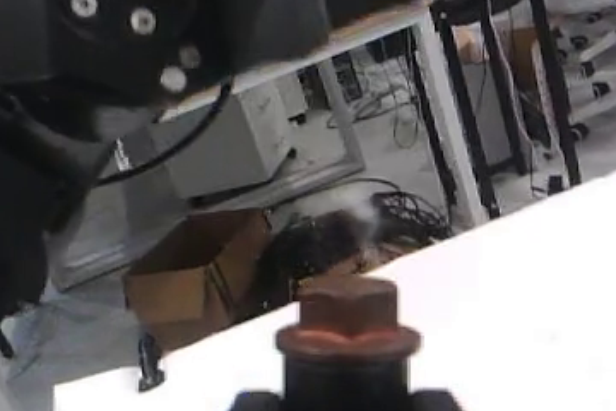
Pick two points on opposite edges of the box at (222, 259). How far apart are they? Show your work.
True span ≈ 40.9 cm
Edge pixels: (145, 326), (268, 221)
Span in pixels = √((268 - 145)² + (326 - 221)²) = 162 px
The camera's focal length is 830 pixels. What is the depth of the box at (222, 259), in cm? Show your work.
Depth = focal length · true span / span in pixels = 830 · 40.9 / 162 = 209.5 cm
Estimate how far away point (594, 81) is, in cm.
281.6
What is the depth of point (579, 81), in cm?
288.0
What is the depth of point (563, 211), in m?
0.71
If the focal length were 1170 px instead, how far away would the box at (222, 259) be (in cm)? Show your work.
Depth = focal length · true span / span in pixels = 1170 · 40.9 / 162 = 295.4 cm
